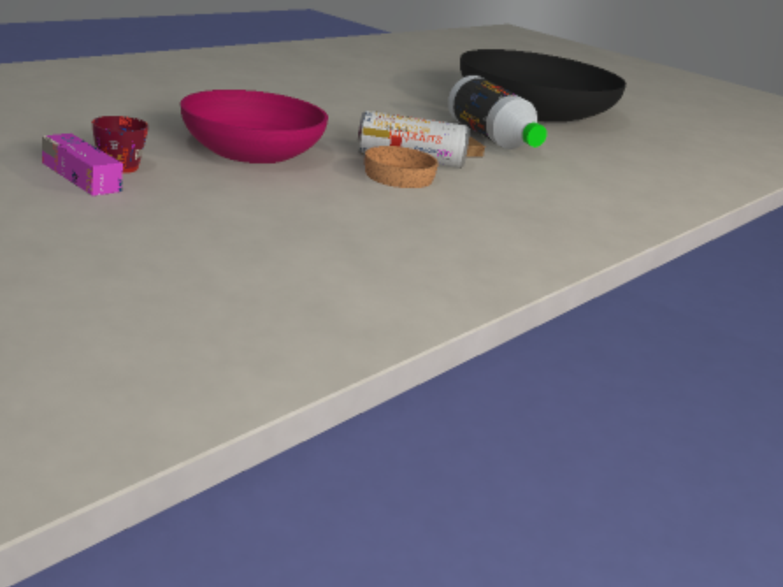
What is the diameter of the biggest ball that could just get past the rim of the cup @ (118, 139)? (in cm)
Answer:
Approx. 5.4 cm
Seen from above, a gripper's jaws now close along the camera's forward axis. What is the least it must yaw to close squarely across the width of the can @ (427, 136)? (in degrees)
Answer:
Approx. 4 deg
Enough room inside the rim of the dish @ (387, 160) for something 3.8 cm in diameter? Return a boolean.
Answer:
True
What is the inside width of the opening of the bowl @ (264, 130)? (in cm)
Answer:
Approx. 16.4 cm
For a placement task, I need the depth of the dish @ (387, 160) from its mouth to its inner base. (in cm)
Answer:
Approx. 2.1 cm
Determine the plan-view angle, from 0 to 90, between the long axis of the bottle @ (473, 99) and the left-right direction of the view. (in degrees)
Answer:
Approx. 63 deg
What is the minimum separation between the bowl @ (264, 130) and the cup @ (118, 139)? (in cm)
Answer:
Approx. 6.0 cm
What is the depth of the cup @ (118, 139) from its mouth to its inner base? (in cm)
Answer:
Approx. 4.6 cm
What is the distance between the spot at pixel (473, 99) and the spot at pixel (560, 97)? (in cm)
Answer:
Approx. 14.7 cm
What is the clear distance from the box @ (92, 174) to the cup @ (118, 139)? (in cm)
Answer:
Approx. 0.9 cm
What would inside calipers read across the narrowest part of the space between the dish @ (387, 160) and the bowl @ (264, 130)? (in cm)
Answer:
Approx. 5.4 cm
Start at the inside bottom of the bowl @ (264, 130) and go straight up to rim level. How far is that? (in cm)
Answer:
Approx. 4.8 cm
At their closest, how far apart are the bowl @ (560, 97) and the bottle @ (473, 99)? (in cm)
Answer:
Approx. 1.8 cm
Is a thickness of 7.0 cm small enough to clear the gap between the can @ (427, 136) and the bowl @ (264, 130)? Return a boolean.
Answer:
False
